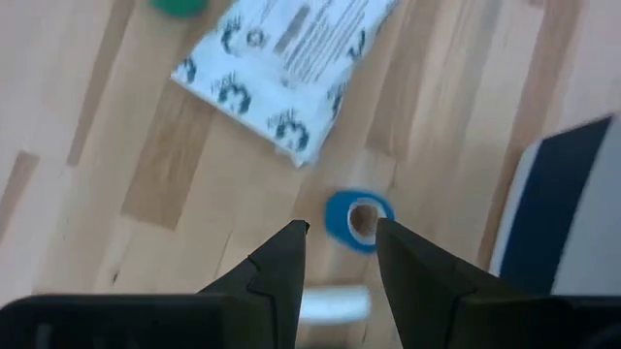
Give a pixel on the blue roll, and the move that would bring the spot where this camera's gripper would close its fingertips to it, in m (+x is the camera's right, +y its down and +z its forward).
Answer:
(356,222), offset (0.022, 0.015, 0.122)

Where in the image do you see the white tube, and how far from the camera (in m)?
(335,302), 0.250 m

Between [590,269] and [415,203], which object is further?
[415,203]

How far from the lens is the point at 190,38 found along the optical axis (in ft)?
0.864

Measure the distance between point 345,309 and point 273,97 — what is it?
172 millimetres

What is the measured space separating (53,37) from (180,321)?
316 millimetres

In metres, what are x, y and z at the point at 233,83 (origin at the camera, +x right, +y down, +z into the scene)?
(-0.055, -0.066, 0.223)

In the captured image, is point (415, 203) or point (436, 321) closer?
point (436, 321)

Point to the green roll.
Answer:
[177, 7]

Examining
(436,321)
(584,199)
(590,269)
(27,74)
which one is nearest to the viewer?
(436,321)

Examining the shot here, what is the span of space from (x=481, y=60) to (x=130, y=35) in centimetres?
31.0

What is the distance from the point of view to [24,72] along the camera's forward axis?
0.248 meters

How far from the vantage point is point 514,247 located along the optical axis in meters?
0.256

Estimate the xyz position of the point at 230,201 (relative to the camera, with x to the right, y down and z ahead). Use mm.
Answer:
(-68, 21, 264)

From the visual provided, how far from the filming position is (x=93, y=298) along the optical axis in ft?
0.118

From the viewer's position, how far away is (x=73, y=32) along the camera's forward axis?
0.253 metres

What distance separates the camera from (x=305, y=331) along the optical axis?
269 mm

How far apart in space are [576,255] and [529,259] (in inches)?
1.68

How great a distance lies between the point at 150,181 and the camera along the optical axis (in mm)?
257

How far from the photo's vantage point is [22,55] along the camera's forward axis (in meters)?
0.248
